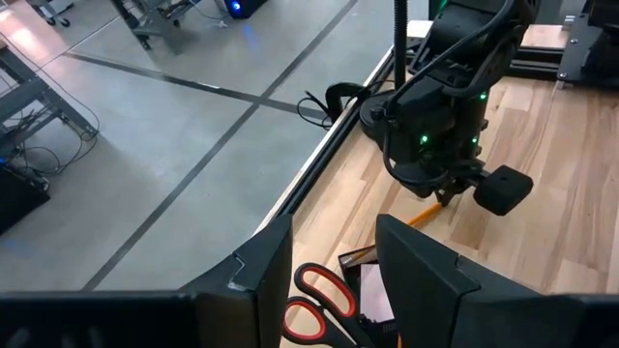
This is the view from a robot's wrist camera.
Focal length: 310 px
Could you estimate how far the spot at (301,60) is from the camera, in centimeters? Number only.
256.3
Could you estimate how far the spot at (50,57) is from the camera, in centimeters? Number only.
402.7
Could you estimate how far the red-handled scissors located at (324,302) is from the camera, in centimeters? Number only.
30.2
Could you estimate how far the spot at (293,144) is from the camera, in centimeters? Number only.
196.1
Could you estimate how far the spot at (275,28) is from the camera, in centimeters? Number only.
303.8
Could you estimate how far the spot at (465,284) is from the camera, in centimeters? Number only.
6.1
